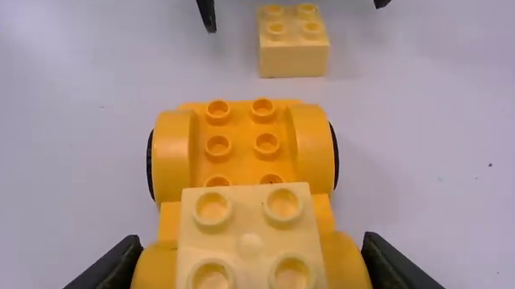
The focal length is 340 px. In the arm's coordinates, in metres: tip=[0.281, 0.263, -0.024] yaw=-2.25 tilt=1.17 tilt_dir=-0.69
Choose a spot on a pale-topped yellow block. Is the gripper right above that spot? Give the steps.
Pale-topped yellow block: pixel (252, 270)
Where the gripper would land: (254, 254)
Offset right in the picture: about -0.001 m
Offset up in the picture: about -0.012 m
Picture right, in the arm's axes = (cos(yaw), sin(yaw)) = (cos(-2.25), sin(-2.25)) = (-0.628, -0.778)
Picture up, in the arm's axes = (-sin(yaw), cos(yaw)) = (0.778, -0.628)
Move = offset right * picture right + offset up * picture up = -0.001 * (-0.628, -0.778) + (-0.012) * (0.778, -0.628) = (-0.009, 0.008) m
Target = tip + move = (0.281, 0.263) + (-0.009, 0.008) = (0.272, 0.271) m
Length of the move = sqrt((-0.009)^2 + 0.008^2) = 0.012 m
Lined up (within 0.02 m)? 0.012 < 0.02, so yes
